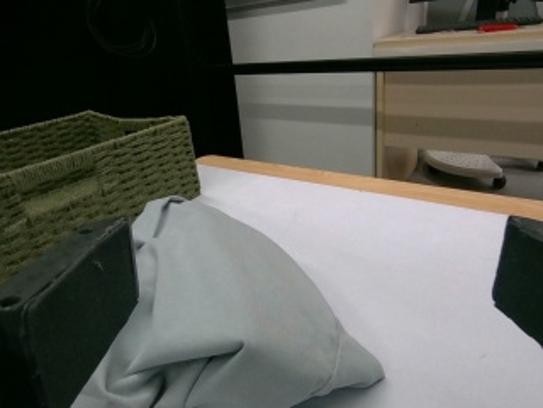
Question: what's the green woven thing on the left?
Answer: a basket

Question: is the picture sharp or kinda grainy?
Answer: it's a bit soft and grainy, but everything up close is still easy to make out.

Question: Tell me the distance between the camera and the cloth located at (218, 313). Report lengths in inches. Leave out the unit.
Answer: 8.4

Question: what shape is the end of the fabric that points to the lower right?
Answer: a tapered point

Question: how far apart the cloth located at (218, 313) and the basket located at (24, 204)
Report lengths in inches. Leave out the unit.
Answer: 11.0

